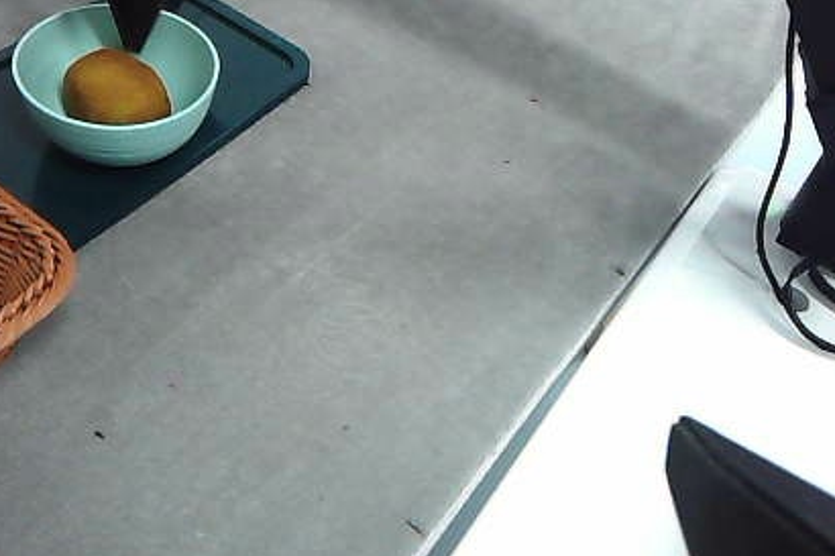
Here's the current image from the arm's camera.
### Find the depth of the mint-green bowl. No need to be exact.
It's about 538 millimetres away.

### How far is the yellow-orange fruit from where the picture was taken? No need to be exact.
Depth: 555 millimetres.

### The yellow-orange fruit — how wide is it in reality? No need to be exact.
Somewhere near 61 millimetres.

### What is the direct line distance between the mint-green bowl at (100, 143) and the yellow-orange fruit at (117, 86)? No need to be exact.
approx 40 millimetres

